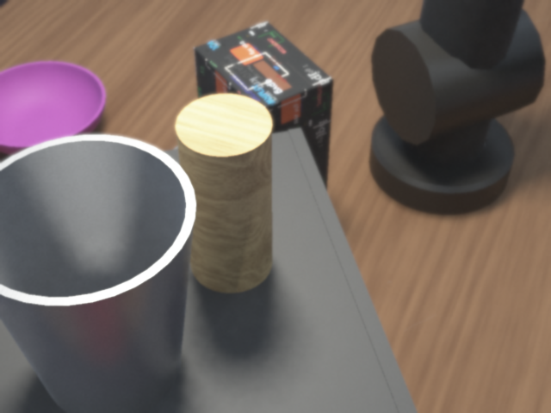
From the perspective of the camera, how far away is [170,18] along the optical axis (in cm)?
96.6

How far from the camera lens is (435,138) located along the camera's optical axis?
72.2 cm

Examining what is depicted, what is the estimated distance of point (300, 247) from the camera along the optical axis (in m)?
0.415

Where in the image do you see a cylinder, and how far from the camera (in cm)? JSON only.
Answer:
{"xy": [228, 189], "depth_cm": 34.8}

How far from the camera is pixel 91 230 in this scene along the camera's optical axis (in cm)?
35.6

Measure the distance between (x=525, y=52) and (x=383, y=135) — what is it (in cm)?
14.9

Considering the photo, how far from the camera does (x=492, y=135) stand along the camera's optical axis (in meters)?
0.772

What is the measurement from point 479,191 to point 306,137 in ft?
0.596

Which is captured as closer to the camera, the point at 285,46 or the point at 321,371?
the point at 321,371

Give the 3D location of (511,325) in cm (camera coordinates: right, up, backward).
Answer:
(18.4, -9.3, -66.7)

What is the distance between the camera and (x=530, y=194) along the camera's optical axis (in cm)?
76.9

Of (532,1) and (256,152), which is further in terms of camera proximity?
(532,1)

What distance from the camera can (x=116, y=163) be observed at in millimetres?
335

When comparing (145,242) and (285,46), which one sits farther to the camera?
(285,46)

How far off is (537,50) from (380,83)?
12.9cm

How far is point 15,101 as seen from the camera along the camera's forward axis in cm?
84.4

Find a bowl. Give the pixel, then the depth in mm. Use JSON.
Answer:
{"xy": [47, 104], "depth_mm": 851}

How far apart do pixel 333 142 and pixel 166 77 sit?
19.7 centimetres

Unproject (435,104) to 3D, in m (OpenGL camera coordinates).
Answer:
(0.122, 0.078, -0.658)
